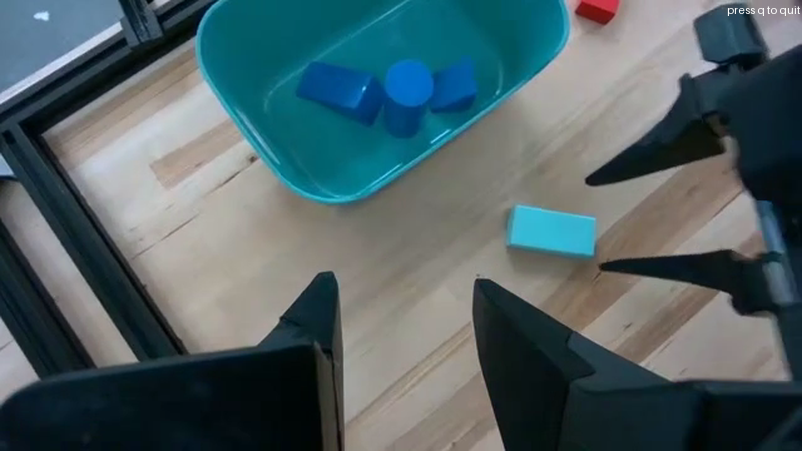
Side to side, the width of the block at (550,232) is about 3 cm.
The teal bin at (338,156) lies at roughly 31 cm from the camera.
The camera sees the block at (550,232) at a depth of 29 cm.
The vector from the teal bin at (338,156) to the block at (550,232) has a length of 17 cm.
